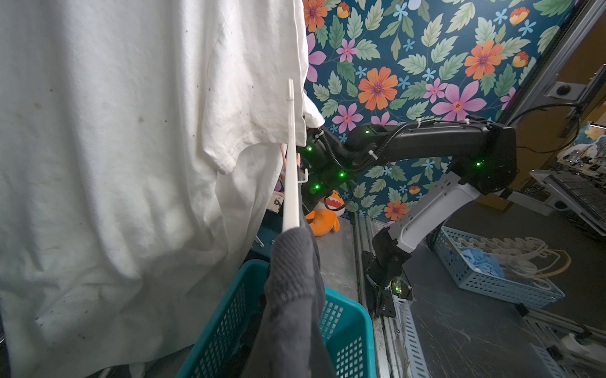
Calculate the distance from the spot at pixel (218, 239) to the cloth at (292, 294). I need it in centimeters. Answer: Looks like 35.4cm.
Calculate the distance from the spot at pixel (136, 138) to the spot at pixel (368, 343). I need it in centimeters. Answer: Looks like 45.9cm.
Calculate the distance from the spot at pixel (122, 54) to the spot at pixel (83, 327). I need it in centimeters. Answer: Looks like 35.5cm.
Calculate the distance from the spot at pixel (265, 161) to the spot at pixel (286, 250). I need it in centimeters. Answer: Looks like 31.8cm.
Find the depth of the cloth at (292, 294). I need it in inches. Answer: I'd say 2.7in.
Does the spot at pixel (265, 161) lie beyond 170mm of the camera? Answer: Yes.
